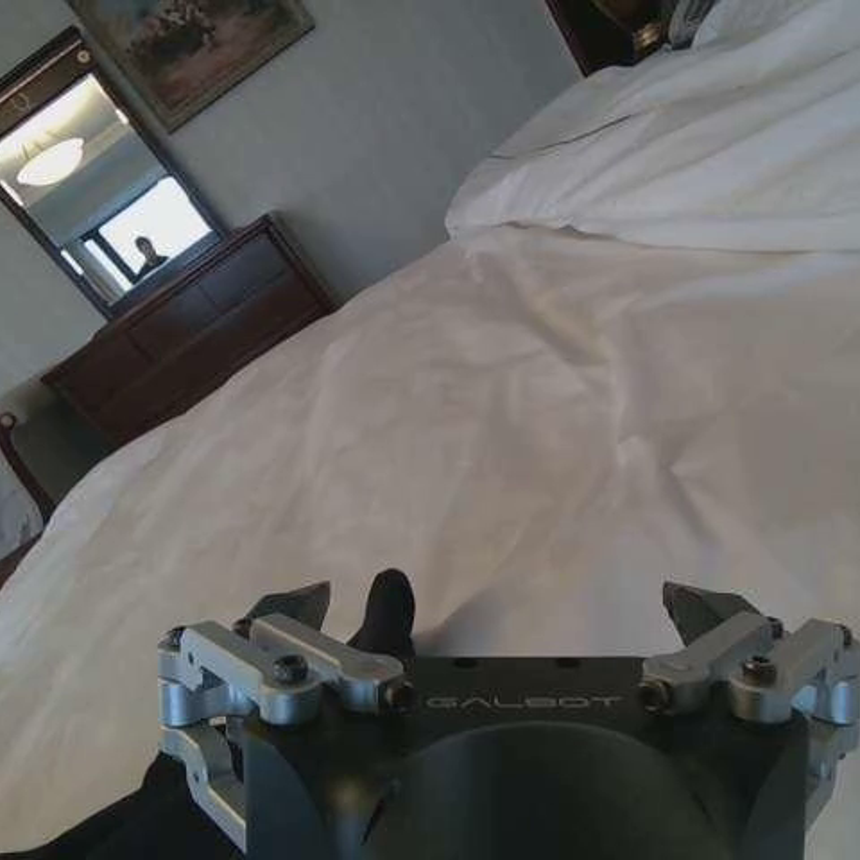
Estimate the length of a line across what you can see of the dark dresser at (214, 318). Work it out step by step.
Real span ≈ 114.7 cm
Edges: (78, 412), (301, 259)
Span in the image = sqrt((301 - 78)^2 + (412 - 259)^2) = 270 px
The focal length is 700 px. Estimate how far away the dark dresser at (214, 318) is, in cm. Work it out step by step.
Distance = focal length * real span / span in the image = 700 * 114.7 / 270 = 297.4 cm
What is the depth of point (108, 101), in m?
2.98
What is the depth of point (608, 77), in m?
1.37
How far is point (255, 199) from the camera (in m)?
3.24
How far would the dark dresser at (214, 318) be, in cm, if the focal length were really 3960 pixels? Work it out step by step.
Distance = focal length * real span / span in the image = 3960 * 114.7 / 270 = 1682.3 cm
